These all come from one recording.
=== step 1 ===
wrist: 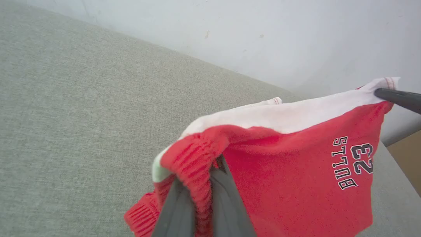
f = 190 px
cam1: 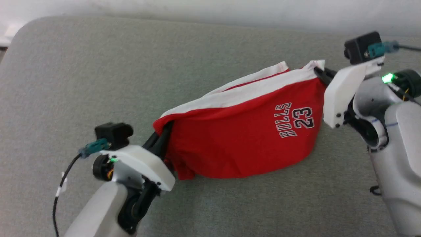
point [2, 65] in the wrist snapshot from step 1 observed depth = 178 mm
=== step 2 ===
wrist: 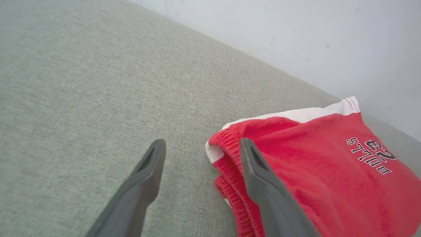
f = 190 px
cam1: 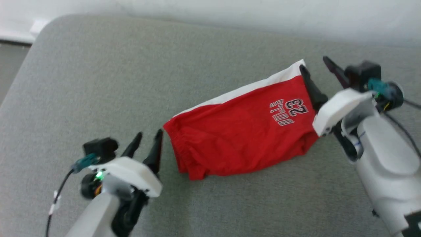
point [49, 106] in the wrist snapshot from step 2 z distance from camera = 146 mm
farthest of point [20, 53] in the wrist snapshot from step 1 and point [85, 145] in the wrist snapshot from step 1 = Point [20, 53] in the wrist snapshot from step 1
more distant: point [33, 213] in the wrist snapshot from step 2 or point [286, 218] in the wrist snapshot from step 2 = Point [33, 213] in the wrist snapshot from step 2
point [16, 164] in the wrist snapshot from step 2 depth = 118 mm
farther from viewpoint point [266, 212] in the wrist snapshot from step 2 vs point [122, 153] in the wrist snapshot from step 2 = Point [122, 153] in the wrist snapshot from step 2
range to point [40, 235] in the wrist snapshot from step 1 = 118 mm
